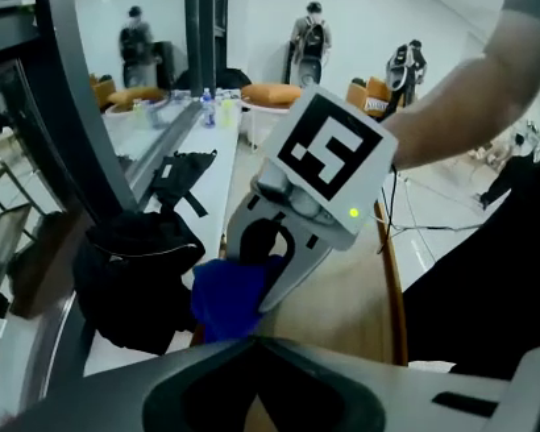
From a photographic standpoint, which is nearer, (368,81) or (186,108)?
(186,108)

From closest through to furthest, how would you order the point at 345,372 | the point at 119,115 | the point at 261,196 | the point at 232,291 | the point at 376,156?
the point at 345,372
the point at 376,156
the point at 232,291
the point at 261,196
the point at 119,115

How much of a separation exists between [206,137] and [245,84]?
122.2cm

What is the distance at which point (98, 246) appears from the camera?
0.38m

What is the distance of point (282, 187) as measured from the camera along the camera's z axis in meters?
0.15

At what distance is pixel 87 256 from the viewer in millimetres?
364

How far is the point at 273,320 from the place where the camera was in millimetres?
242

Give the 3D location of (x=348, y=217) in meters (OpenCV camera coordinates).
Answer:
(0.051, 0.001, 0.125)

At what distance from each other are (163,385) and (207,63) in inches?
85.88

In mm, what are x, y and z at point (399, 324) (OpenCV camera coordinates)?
(202, 159, 250)

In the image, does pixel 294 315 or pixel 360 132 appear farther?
pixel 294 315

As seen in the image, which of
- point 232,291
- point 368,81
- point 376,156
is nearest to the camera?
point 376,156

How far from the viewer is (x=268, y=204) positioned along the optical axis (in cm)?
18.0

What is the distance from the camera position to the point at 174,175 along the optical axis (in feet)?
2.55

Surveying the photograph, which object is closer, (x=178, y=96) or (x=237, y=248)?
(x=237, y=248)

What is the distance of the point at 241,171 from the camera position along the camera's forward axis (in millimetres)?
1615

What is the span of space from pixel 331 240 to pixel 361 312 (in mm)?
192

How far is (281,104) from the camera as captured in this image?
1.68 m

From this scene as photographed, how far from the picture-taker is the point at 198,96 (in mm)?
1735

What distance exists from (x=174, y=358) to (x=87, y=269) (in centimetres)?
49.4

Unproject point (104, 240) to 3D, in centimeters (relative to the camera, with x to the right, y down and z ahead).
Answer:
(-40.7, 5.0, 39.6)

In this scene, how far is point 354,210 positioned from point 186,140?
126.4 centimetres

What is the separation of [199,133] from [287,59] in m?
2.56
